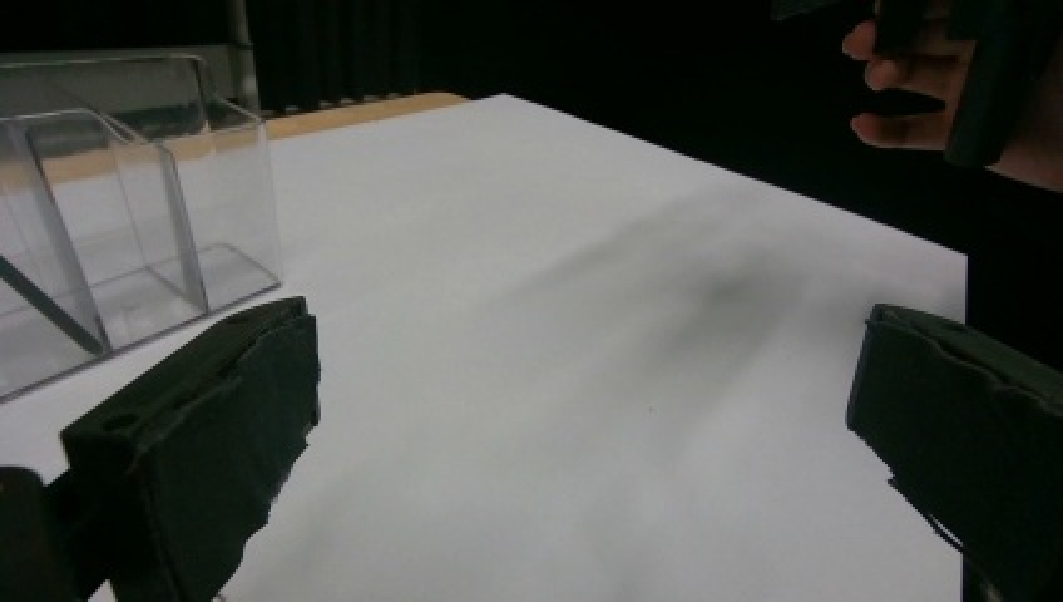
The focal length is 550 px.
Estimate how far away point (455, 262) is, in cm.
32.9
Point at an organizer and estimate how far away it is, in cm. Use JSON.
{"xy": [141, 242], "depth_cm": 21.8}
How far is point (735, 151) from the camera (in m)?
1.141
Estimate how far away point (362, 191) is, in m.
0.389
